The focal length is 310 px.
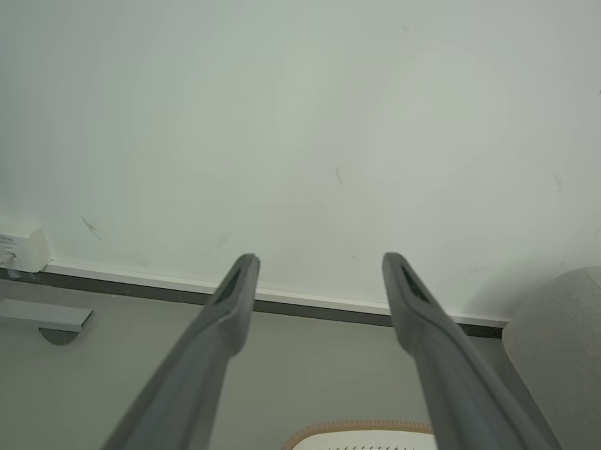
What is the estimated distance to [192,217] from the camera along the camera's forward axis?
61.1 cm

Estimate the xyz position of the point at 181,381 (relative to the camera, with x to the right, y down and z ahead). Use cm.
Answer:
(-2.4, 3.2, 6.2)

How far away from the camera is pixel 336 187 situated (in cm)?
57.7

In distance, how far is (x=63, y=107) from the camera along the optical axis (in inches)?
20.14

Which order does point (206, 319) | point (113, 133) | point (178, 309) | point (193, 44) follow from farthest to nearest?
point (178, 309) > point (113, 133) > point (193, 44) > point (206, 319)

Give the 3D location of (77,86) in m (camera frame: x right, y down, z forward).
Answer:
(-0.356, -0.223, 0.497)

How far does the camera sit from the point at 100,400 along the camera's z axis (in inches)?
19.91

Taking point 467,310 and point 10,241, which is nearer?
point 10,241

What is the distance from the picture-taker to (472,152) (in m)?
0.538

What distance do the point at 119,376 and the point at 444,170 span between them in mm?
707

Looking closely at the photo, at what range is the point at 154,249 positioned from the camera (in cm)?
65.1

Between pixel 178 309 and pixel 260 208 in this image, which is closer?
pixel 260 208

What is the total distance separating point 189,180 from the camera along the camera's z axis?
572 millimetres

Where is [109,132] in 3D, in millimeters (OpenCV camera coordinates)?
(-325, -159, 532)

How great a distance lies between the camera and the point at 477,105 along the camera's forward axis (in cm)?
49.9

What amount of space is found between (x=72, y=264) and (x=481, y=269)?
2.986 feet

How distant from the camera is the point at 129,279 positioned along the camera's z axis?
0.678 metres

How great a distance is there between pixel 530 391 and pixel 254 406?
51.1 cm

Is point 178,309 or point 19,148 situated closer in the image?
point 19,148

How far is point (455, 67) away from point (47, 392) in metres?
0.861

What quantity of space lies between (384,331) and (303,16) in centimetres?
67.4

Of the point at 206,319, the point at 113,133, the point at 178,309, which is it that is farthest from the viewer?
the point at 178,309

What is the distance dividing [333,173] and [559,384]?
53.1 centimetres
